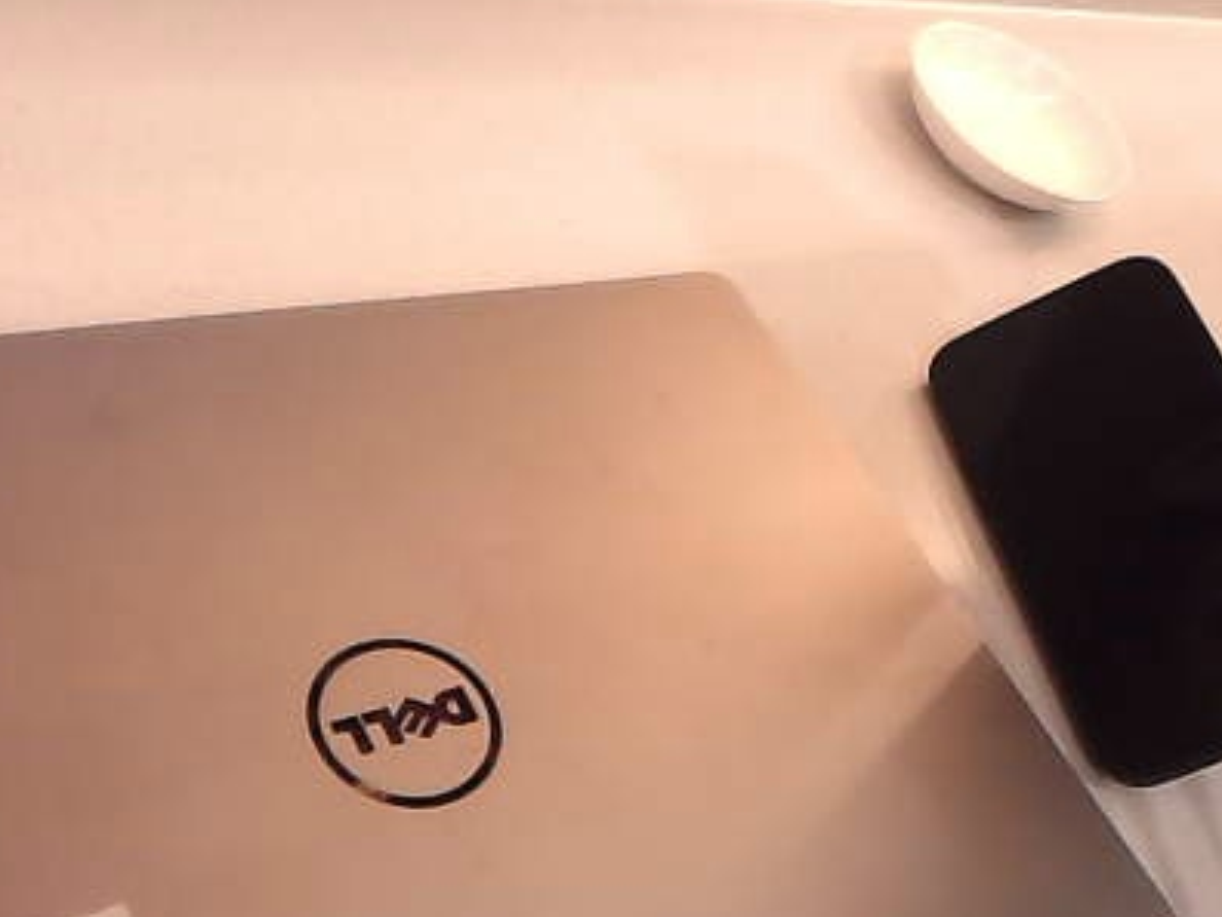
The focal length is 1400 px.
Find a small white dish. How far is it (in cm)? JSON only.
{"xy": [1016, 125], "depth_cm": 58.1}
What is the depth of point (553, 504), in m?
0.34
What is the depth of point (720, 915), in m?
0.29
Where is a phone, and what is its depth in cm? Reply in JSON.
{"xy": [1201, 634], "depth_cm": 38.5}
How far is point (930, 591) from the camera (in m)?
0.38
